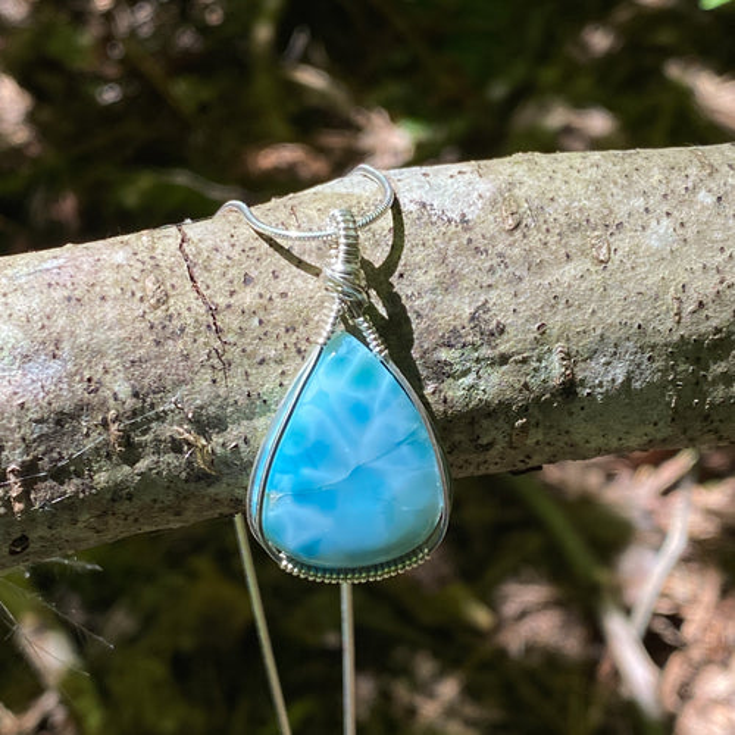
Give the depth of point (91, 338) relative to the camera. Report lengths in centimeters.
It's 14.1 centimeters away.
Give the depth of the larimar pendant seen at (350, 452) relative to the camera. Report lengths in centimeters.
It's 14.8 centimeters away.
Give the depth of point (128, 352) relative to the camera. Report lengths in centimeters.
It's 14.1 centimeters away.
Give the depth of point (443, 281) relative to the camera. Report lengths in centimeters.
It's 14.6 centimeters away.
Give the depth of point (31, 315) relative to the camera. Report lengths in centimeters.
It's 14.1 centimeters away.
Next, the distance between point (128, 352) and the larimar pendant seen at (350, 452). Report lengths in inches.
I'd say 1.1 inches.
